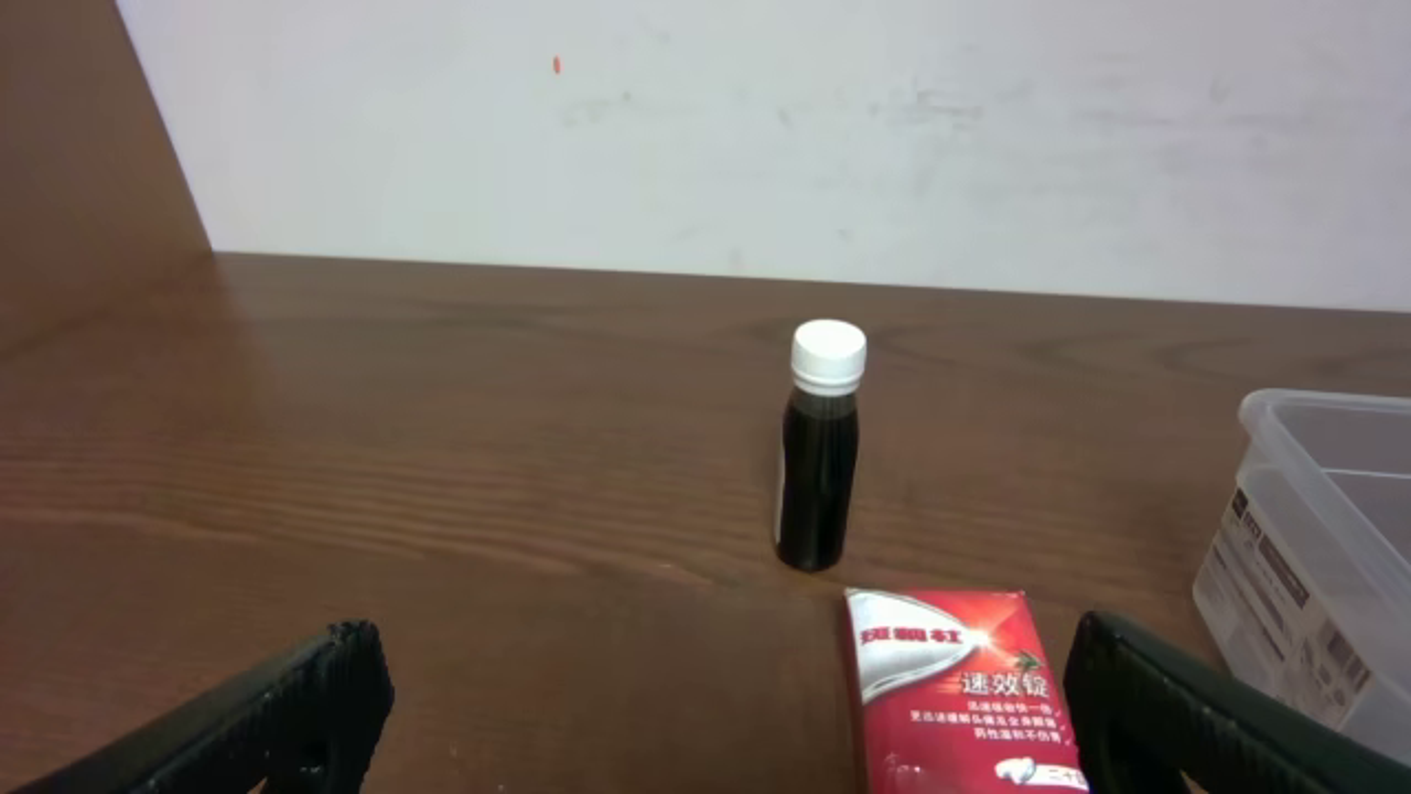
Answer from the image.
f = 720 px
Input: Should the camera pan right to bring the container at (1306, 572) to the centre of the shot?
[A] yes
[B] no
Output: [A]
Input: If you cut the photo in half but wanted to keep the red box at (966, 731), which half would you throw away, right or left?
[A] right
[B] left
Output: [B]
